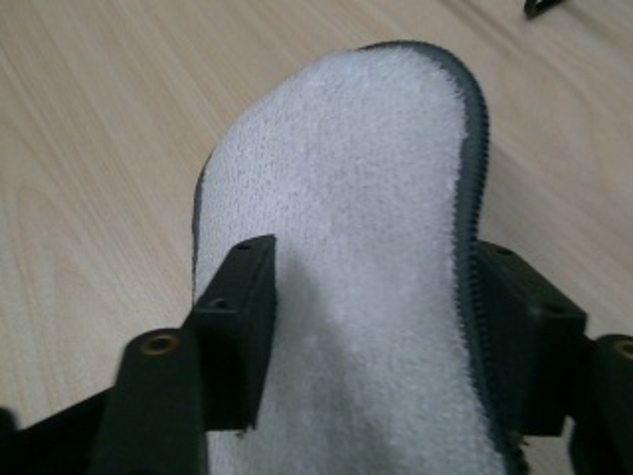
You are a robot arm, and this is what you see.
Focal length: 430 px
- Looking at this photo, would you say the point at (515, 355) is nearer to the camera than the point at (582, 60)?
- Yes.
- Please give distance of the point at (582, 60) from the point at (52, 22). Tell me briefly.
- Between the point at (582, 60) and the point at (52, 22), the distance is 9.2 in.
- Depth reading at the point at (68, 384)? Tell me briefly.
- Relative to the camera, the point at (68, 384) sits at a depth of 5.4 in.
